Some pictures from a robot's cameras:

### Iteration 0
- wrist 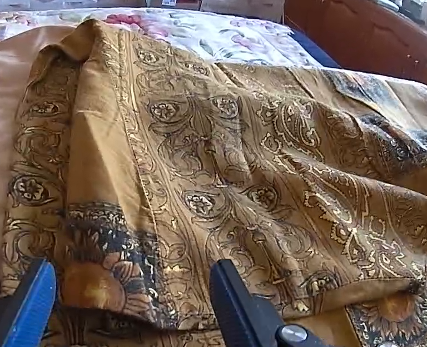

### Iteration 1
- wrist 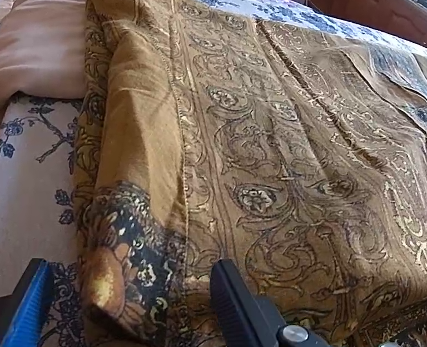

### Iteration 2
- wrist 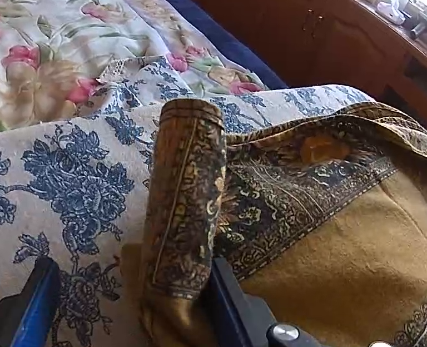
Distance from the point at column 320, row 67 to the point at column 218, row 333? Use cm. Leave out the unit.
136.6
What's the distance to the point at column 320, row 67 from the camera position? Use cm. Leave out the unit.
129.6
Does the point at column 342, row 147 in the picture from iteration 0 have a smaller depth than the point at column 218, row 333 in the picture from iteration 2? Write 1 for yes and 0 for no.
0
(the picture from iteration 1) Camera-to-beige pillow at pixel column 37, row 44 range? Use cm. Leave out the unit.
20.2
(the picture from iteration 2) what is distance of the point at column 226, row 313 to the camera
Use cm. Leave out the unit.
9.0
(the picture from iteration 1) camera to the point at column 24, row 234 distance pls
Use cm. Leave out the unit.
13.0
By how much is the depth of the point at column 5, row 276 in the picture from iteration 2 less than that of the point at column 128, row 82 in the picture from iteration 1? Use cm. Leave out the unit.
5.6
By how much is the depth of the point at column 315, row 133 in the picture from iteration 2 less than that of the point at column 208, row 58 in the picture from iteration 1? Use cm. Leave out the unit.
3.8
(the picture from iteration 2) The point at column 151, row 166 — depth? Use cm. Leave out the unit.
17.6
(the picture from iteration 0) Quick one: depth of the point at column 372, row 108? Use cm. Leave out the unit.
33.6
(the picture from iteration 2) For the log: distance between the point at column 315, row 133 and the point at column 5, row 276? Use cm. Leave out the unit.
17.0
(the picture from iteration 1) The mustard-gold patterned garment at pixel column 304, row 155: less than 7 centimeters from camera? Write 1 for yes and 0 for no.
0
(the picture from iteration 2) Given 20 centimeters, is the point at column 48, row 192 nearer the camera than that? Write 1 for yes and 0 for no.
1
